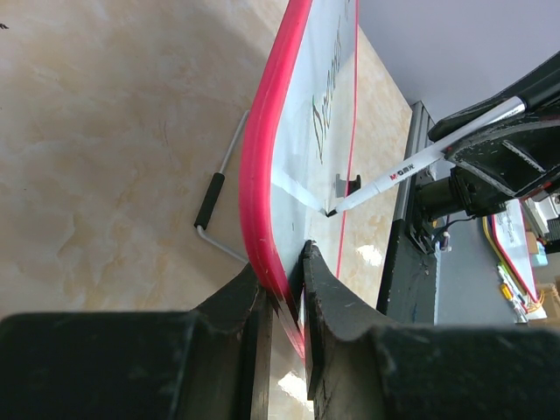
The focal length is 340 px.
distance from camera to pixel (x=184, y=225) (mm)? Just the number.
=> 260
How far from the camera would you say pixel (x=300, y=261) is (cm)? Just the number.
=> 12.5
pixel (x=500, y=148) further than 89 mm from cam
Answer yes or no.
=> Yes.
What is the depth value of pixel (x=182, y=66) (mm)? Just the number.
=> 299
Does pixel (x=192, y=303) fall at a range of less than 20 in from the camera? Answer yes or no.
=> Yes.
